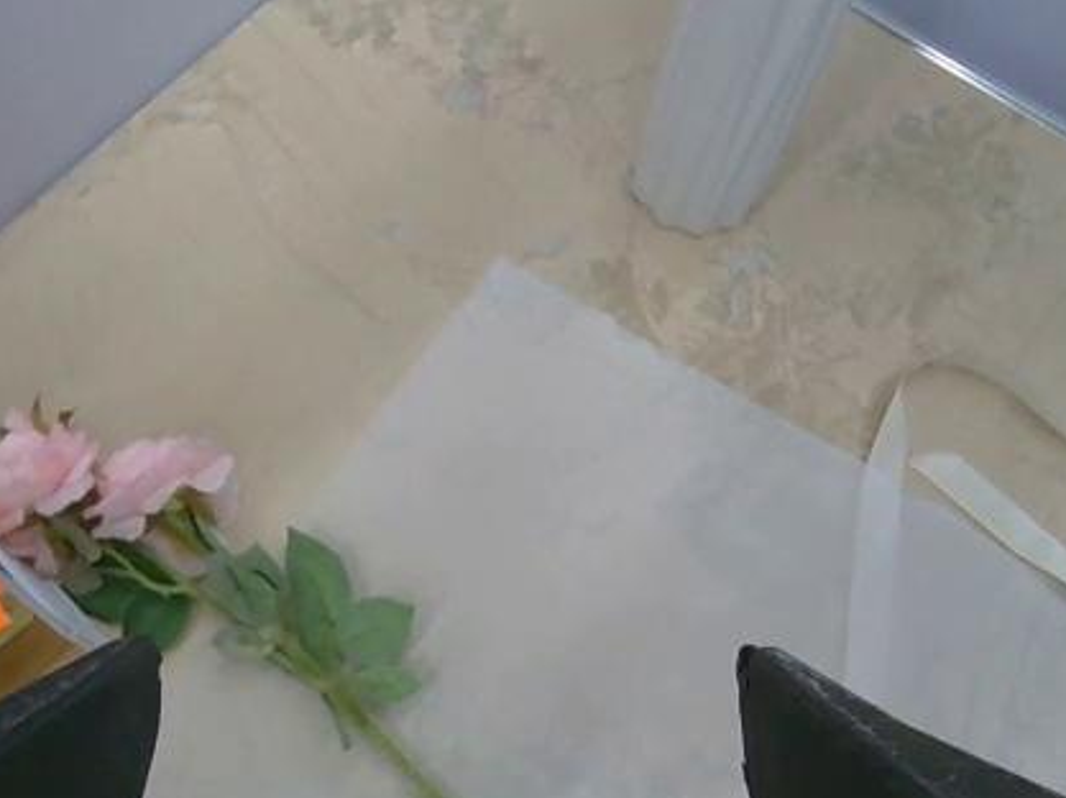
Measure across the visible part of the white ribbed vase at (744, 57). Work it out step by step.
True size ≈ 7.4 cm
Edge pixels: (673, 37), (816, 78)
Size in pixels = √((816 − 673)² + (78 − 37)²) = 149 px
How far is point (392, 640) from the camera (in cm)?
48.9
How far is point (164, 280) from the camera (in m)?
0.58
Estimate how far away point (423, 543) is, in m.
0.53
